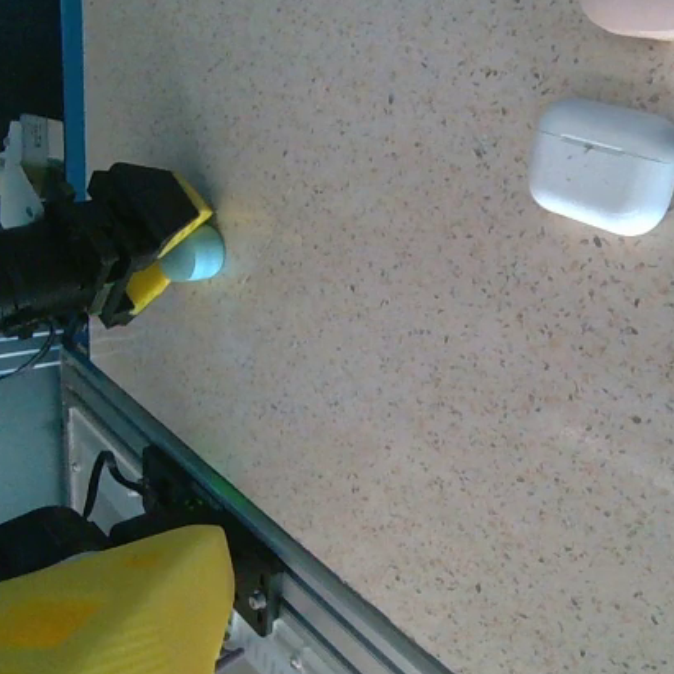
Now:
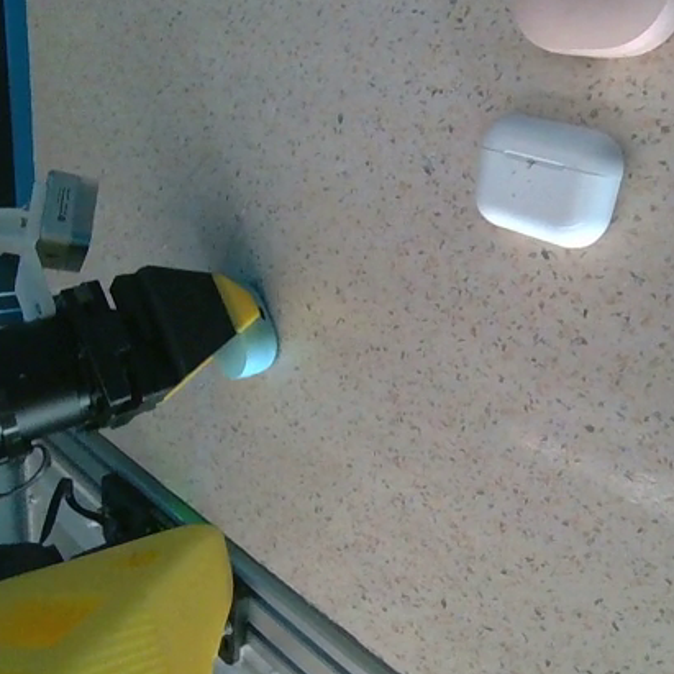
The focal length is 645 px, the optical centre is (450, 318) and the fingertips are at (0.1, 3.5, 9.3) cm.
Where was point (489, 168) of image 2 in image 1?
[544, 151]
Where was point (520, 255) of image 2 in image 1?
[571, 241]
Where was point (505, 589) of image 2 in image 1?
[542, 577]
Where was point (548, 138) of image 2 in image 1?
[606, 122]
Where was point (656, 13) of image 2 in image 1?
out of view
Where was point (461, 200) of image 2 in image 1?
[512, 185]
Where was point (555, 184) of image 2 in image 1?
[612, 169]
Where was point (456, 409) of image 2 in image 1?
[498, 395]
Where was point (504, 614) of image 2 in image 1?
[540, 602]
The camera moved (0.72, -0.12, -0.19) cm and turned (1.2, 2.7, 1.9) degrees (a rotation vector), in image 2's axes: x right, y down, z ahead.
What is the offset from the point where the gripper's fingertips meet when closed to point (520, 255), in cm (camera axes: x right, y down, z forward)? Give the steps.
Same point in image 1: (571, 241)
Lens distortion: small
With the camera's turn undone = (571, 241) rotated by (-1.2, -2.7, -1.9) degrees = (537, 252)
Shift in x = 537 − 520 = 17 px
Pixels from centre = 537 − 450 = 87 px
Depth = (focal length × move right − pixels from centre × move ahead) / shift = (645 × 0.72 − 87 × (-0.19)) / 17 = (464.4 − (-16.53)) / 17 = 480.93 / 17 = 28.3 cm
Right of the camera = (x − centre x) × depth / focal length = (520 − 450) × 28.3 / 645 = 3.1 cm
Down from the camera = (y − centre y) × depth / focal length = (255 − 318) × 28.3 / 645 = -2.8 cm
From the fingertips = (right, down, depth) − fingertips = (3.1, -2.8, 28.3) − (0.1, 3.5, 9.3) = (3.0, -6.3, 19.0) cm
Between the fingers? no
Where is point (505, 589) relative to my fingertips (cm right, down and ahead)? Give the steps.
Same point in image 1: (542, 577)
Lens distortion: small
With the camera's turn undone = (542, 577) rotated by (-1.2, -2.7, -1.9) degrees = (521, 589)
Shift in x = 521 − 505 = 16 px
Pixels from centre = 521 − 450 = 71 px
Depth = (focal length × move right − pixels from centre × move ahead) / shift = (645 × 0.72 − 71 × (-0.19)) / 16 = (464.4 − (-13.49)) / 16 = 477.89 / 16 = 29.9 cm
Right of the camera = (x − centre x) × depth / focal length = (505 − 450) × 29.9 / 645 = 2.5 cm
Down from the camera = (y − centre y) × depth / focal length = (589 − 318) × 29.9 / 645 = 12.6 cm
From the fingertips = (right, down, depth) − fingertips = (2.5, 12.6, 29.9) − (0.1, 3.5, 9.3) = (2.4, 9.1, 20.6) cm
Between the fingers? no
